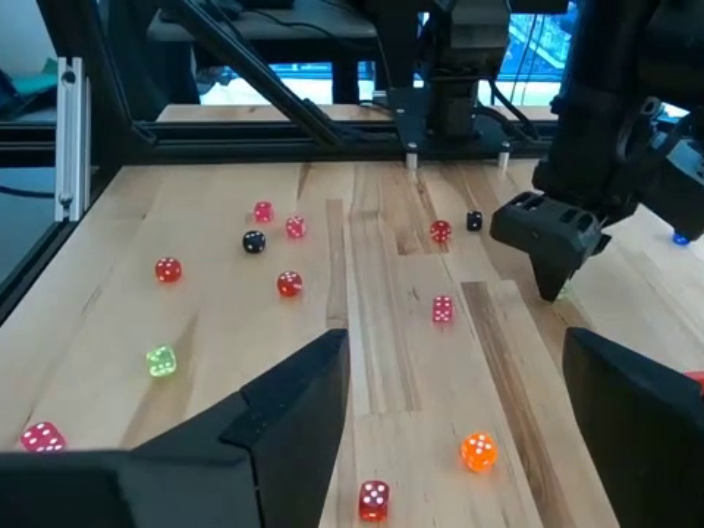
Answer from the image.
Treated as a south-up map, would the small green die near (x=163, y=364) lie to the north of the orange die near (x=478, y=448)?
no
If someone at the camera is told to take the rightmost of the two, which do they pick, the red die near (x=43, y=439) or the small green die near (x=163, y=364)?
the small green die
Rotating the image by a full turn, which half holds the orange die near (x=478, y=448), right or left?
right
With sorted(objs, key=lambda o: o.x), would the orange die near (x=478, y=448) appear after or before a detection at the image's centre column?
after
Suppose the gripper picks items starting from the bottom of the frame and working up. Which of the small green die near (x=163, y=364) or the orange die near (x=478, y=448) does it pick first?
the orange die
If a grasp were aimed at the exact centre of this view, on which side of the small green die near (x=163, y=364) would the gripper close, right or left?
right
